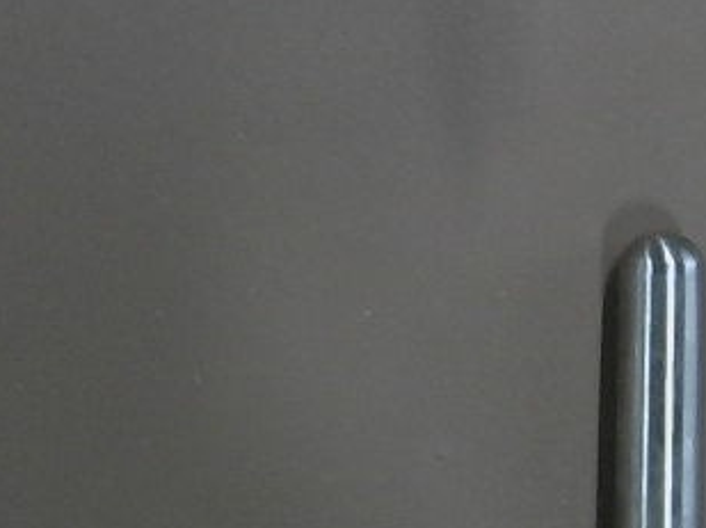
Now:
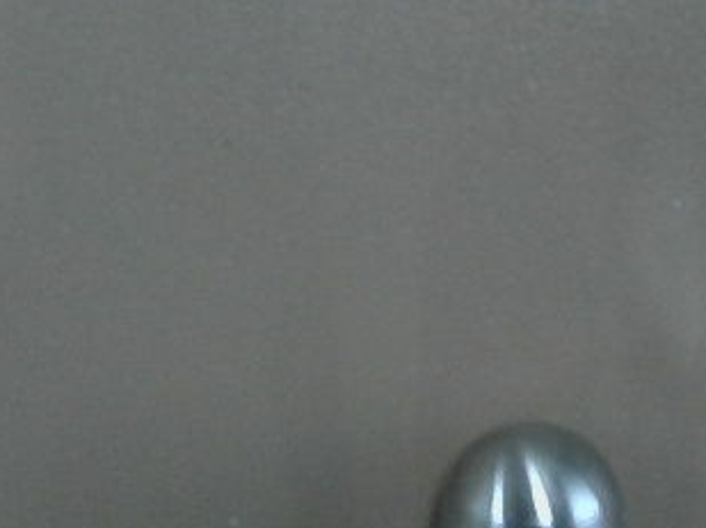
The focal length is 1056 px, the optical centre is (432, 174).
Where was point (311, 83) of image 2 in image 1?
[550, 78]
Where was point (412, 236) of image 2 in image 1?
[598, 151]
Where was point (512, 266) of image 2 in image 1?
[645, 166]
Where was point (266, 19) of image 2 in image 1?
[530, 48]
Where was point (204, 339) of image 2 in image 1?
[498, 202]
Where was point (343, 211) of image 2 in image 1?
[565, 139]
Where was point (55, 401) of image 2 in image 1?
[424, 234]
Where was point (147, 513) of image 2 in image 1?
[468, 292]
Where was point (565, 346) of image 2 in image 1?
[671, 206]
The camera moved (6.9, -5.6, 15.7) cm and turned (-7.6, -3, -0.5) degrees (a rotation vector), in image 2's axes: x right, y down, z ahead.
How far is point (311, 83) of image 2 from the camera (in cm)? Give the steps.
Match in image 1: (550, 78)
Lens distortion: small
Corrected for the turn = (550, 78) rotated by (7.6, 3, 0.5) degrees = (611, -66)
Shift in x = 611 - 311 = 300 px
Pixels from centre = 611 - 432 = 179 px
Depth = (focal length · move right - pixels from centre · move ahead) / shift = (1056 · 6.9 - 179 · 15.7) / 300 = (7286.4 - 2810.3) / 300 = 4476.1 / 300 = 14.9 cm
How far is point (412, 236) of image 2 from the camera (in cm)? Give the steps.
Match in image 1: (598, 151)
Lens distortion: small
Corrected for the turn = (598, 151) rotated by (7.6, 3, 0.5) degrees = (658, 10)
Shift in x = 658 - 412 = 246 px
Pixels from centre = 658 - 432 = 226 px
Depth = (focal length · move right - pixels from centre · move ahead) / shift = (1056 · 6.9 - 226 · 15.7) / 246 = (7286.4 - 3548.2) / 246 = 3738.2 / 246 = 15.2 cm
